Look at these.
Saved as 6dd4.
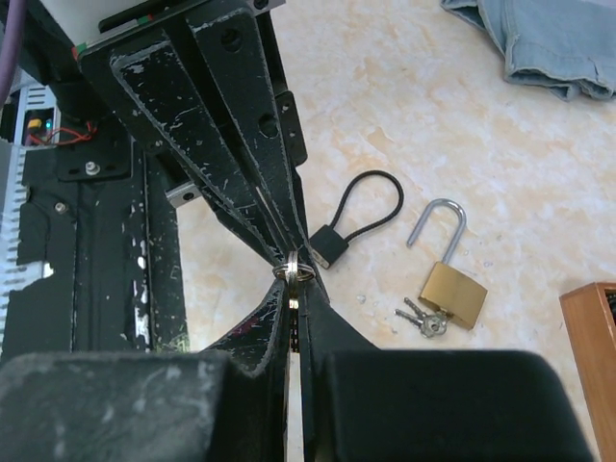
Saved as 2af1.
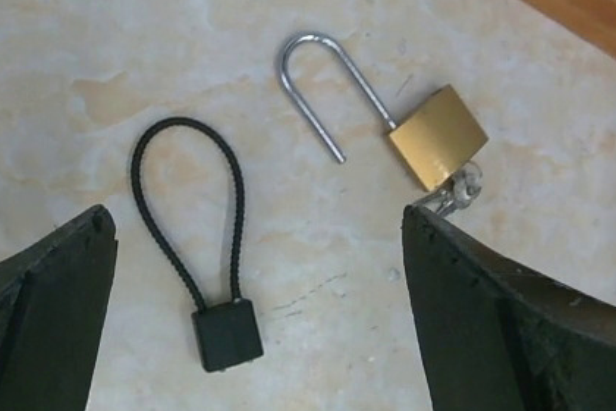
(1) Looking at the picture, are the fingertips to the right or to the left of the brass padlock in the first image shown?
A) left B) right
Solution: A
